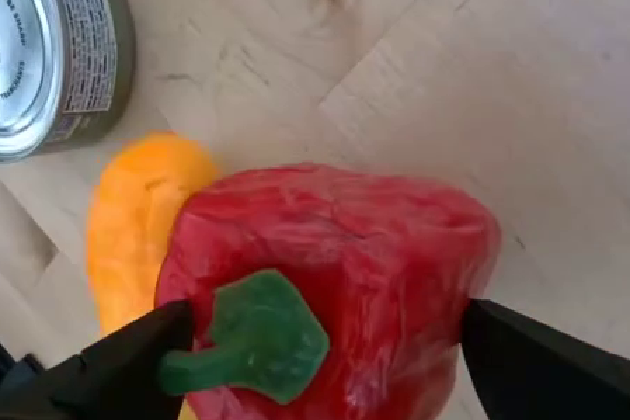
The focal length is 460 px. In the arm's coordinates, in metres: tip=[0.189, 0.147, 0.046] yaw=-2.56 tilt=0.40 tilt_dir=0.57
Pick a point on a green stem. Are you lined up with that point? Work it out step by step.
Green stem: at (274, 337)
Going straight down, the gripper lands at: (324, 314)
Error right in the image: about -0.003 m
Error up in the image: about 0.007 m (measured in the arm's xy plane; from this camera angle, the point appears below the landing spot)
Image right, in the arm's axes = (cos(yaw), sin(yaw)) = (cos(-2.56), sin(-2.56)) = (-0.836, -0.549)
Image up, in the arm's axes = (-sin(yaw), cos(yaw)) = (0.549, -0.836)
Move = error right * image right + error up * image up = -0.003 * (-0.836, -0.549) + 0.007 * (0.549, -0.836) = (0.006, -0.004) m
Goal = tip + move = (0.189, 0.147) + (0.006, -0.004) = (0.195, 0.143) m
Distance to move = sqrt(0.006^2 + (-0.004)^2) = 0.007 m
Lined up (within 0.02 m)? 0.007 < 0.02, so yes
